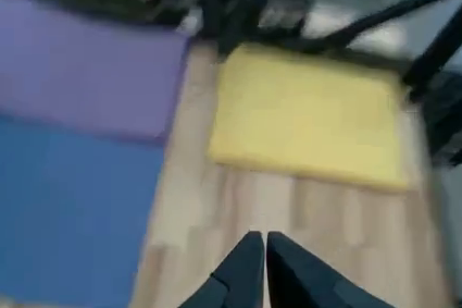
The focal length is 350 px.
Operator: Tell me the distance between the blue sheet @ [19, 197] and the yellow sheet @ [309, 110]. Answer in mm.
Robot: In the real scene, the blue sheet @ [19, 197] and the yellow sheet @ [309, 110] are separated by 438 millimetres, point to point.
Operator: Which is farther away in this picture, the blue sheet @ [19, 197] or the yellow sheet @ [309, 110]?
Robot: Of the two, the blue sheet @ [19, 197] and the yellow sheet @ [309, 110], the farther is the yellow sheet.
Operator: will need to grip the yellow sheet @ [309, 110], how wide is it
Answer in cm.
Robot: Width-wise, the yellow sheet @ [309, 110] comes in at 30.1 centimetres.
